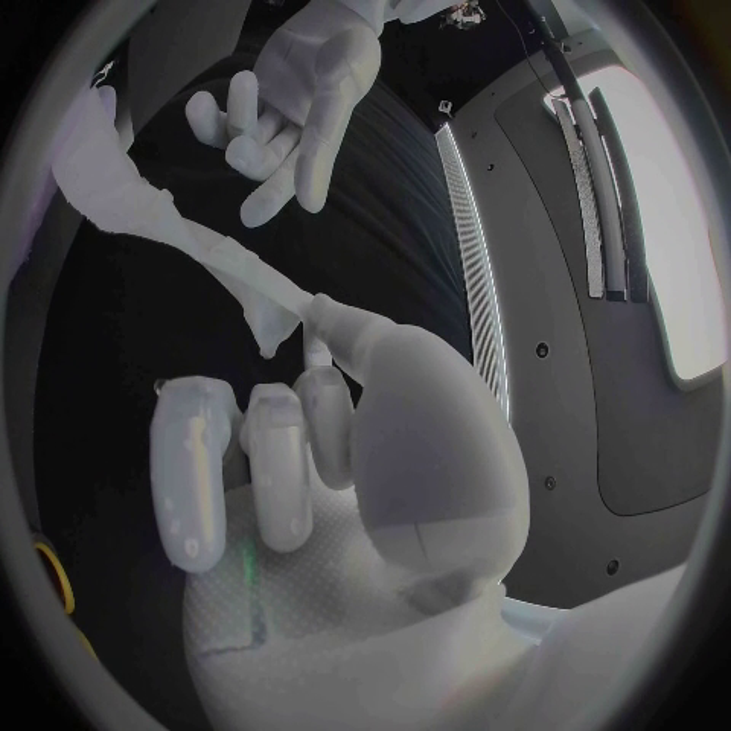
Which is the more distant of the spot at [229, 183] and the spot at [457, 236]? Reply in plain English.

The spot at [457, 236] is the farther one.

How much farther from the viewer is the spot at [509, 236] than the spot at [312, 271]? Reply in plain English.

About 522 millimeters.

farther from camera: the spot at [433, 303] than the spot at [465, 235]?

no

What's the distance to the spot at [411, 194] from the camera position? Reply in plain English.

The camera is 1144 millimeters from the spot at [411, 194].

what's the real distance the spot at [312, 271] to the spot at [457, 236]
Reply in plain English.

They're about 1453 millimeters apart.

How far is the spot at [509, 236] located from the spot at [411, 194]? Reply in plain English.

782 millimeters

